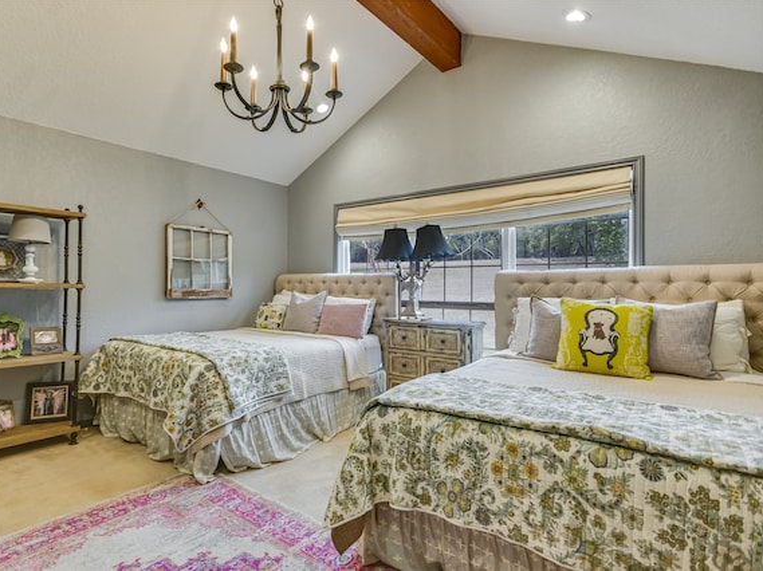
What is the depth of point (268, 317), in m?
4.223
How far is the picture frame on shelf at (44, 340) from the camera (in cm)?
311.3
